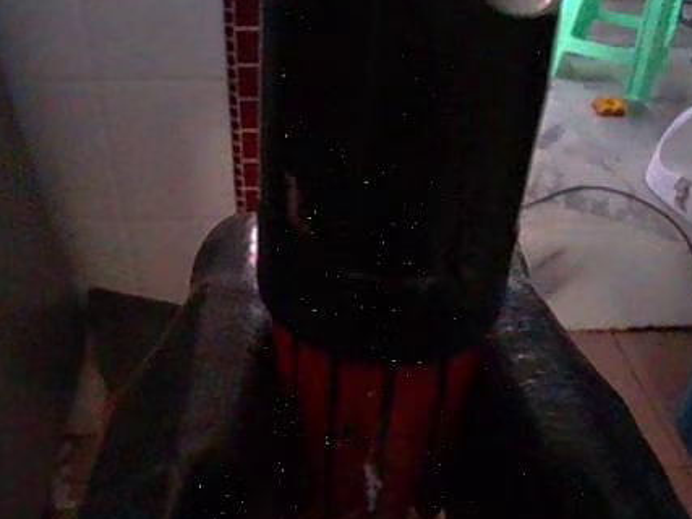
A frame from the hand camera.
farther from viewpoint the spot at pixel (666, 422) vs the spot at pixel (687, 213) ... the spot at pixel (687, 213)
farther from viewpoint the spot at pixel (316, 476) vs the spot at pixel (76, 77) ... the spot at pixel (76, 77)
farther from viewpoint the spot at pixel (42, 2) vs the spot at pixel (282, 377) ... the spot at pixel (42, 2)
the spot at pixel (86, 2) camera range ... 78.0 cm
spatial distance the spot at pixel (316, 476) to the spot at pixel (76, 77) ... 89.3 cm
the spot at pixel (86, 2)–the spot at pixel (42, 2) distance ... 5.6 cm
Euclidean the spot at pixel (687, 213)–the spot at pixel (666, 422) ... 54.5 cm
